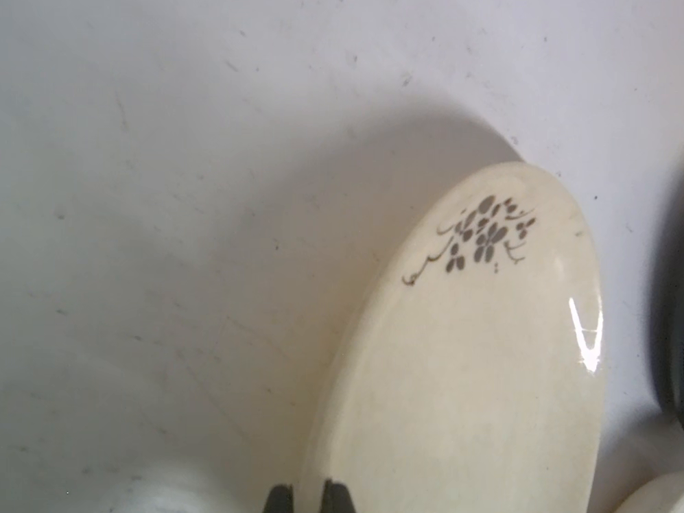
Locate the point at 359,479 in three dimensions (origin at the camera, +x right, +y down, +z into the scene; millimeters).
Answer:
(4, 55, 125)

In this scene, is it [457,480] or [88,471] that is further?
[457,480]

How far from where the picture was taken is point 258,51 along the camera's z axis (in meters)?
0.103

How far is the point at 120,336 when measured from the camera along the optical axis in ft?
0.296

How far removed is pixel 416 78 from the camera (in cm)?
13.1

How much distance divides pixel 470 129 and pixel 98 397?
12.2cm

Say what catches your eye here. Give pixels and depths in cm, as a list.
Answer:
- ink-smudged plate (464,398): 14.5 cm

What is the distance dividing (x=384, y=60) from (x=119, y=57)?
67 millimetres

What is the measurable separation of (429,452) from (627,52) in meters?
0.172

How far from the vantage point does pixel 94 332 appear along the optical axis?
88 mm

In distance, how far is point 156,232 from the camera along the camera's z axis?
0.092 meters

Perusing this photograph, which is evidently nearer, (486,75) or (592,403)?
(486,75)

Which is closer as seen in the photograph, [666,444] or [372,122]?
[372,122]

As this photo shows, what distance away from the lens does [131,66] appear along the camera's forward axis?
0.288 ft

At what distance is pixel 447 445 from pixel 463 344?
29mm

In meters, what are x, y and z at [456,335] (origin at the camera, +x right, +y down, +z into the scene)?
(0.033, 0.022, 0.139)

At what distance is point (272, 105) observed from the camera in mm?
106

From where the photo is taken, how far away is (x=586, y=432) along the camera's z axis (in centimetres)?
17.9
